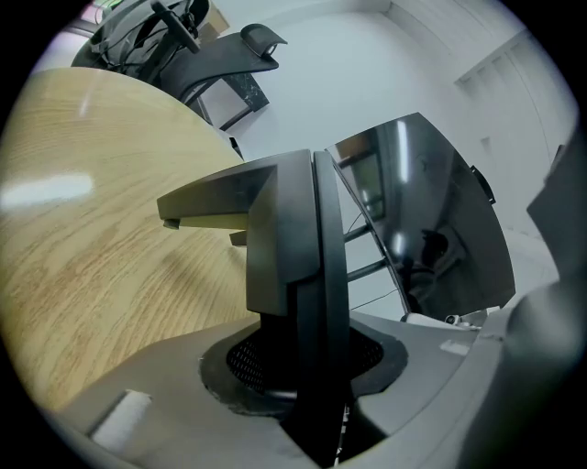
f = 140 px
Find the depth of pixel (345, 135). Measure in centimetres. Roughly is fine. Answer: 78cm
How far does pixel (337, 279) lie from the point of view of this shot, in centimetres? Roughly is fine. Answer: 6cm
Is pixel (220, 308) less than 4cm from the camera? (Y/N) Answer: N
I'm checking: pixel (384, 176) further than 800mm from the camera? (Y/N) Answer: N
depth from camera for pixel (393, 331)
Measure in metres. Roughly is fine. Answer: 0.06m
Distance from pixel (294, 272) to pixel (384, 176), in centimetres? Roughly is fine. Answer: 70cm
